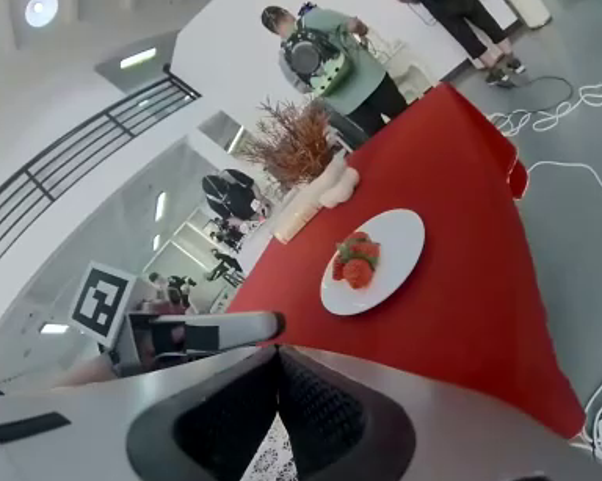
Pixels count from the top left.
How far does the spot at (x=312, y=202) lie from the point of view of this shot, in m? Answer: 0.601 m
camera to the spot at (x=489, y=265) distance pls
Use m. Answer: 0.157 m
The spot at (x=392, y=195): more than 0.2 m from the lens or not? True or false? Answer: true
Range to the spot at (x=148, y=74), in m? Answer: 3.410 m
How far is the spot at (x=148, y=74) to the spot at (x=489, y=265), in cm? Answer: 548.4 cm
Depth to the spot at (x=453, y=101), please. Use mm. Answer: 378 mm
